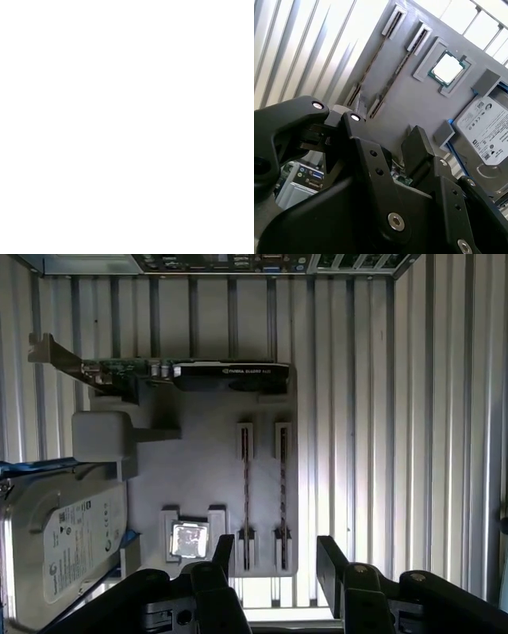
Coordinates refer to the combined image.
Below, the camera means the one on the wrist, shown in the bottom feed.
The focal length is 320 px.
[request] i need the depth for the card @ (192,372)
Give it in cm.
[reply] 23.3 centimetres
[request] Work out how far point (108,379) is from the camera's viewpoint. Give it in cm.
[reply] 25.5 centimetres
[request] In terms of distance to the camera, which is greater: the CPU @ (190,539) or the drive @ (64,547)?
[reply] the CPU
